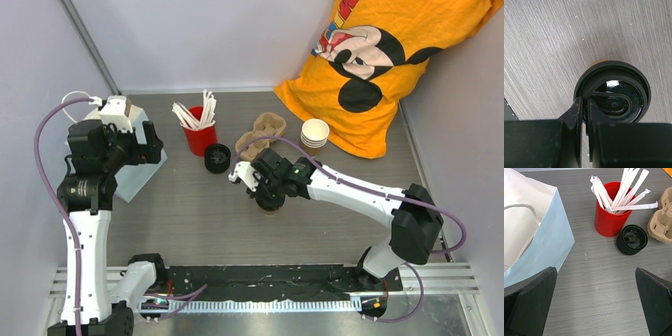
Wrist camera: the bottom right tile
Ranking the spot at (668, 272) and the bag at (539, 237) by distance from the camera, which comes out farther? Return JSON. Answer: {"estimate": "spot at (668, 272)"}
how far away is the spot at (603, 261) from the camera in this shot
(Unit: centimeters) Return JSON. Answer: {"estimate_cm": 46.8}
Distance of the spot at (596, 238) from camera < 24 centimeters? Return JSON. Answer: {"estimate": false}
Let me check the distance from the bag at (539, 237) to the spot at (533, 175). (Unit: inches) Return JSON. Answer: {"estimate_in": 18.5}
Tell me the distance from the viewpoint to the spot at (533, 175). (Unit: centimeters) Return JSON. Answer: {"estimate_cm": 56.9}
